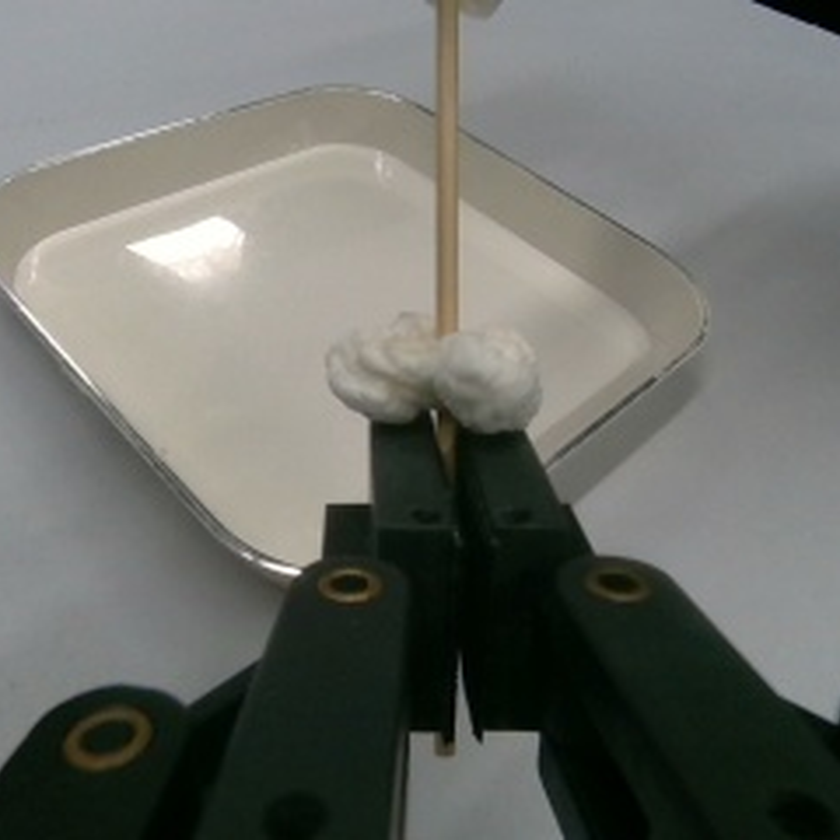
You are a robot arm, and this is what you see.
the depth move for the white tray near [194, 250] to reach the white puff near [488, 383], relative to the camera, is closer
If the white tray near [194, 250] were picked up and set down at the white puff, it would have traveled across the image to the right.
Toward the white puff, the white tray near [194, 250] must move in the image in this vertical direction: down.
